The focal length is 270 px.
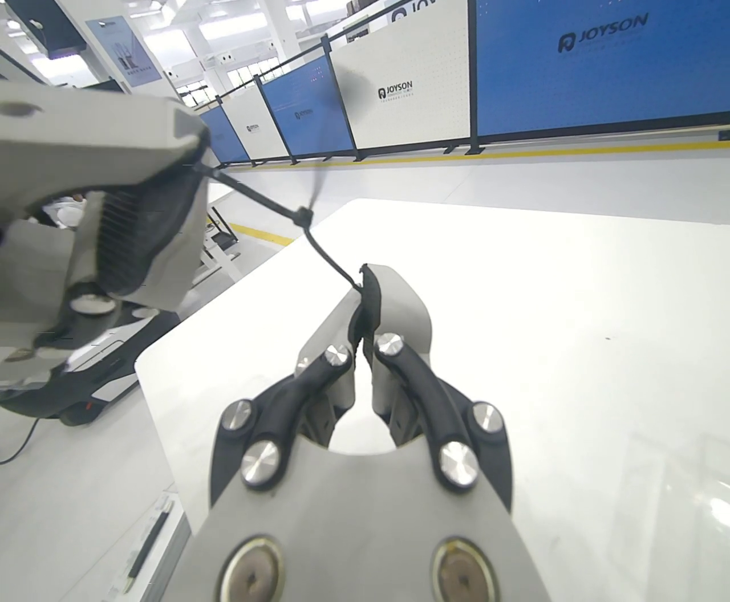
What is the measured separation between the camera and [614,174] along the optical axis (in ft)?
4.805

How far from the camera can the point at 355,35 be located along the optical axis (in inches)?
86.66

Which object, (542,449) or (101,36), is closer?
(542,449)

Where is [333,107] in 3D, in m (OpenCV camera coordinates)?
(-0.358, -1.864, 2.612)

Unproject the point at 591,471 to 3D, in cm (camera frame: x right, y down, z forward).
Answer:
(16.4, 13.4, 18.8)

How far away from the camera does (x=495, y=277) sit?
0.346 meters

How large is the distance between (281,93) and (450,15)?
1937 mm

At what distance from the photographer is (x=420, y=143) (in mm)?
2442

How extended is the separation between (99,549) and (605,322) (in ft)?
5.550

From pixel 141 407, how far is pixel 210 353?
140.3cm

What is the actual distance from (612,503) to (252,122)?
4375mm

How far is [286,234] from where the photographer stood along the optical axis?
2.062 m

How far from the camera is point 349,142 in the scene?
2835mm

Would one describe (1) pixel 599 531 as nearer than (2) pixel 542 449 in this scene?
Yes

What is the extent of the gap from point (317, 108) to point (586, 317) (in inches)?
127.66

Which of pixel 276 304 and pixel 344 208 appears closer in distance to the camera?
pixel 276 304

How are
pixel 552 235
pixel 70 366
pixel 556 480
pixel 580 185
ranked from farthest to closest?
1. pixel 580 185
2. pixel 70 366
3. pixel 552 235
4. pixel 556 480

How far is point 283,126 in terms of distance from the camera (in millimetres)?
3172

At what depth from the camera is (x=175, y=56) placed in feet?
13.816

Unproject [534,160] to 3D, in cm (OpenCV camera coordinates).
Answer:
(116.3, -90.1, 179.5)

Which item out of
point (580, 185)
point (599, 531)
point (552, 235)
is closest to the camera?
point (599, 531)

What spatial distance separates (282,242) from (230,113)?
2879mm

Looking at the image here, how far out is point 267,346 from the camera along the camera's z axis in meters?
0.375
